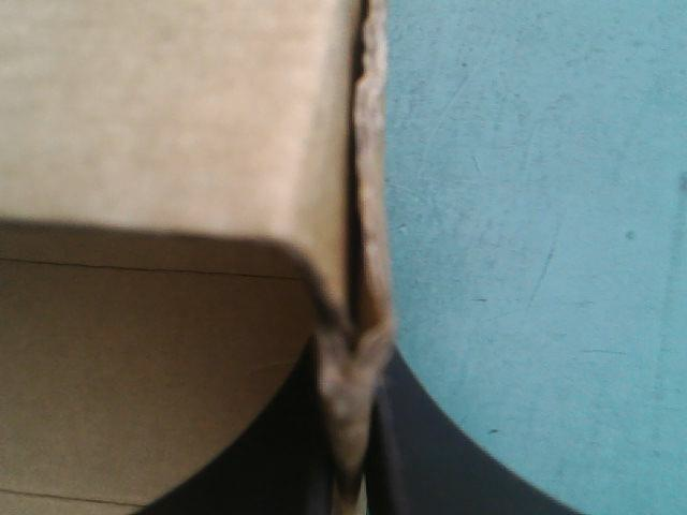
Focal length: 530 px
**Question:** The pinched wall seen at (x=537, y=215) is how far from the camera?
**Answer:** 250 millimeters

**Question:** The spot at pixel (x=617, y=294) is how far from the camera?
**Answer:** 239 millimeters

**Question:** The spot at pixel (x=193, y=483) is how far from the camera?
**Answer:** 65 millimeters

**Question:** The spot at pixel (x=677, y=288) is how far from the camera?
**Answer:** 238 millimeters

**Question:** The spot at pixel (x=672, y=182) is how far from the camera?
**Answer:** 250 millimeters

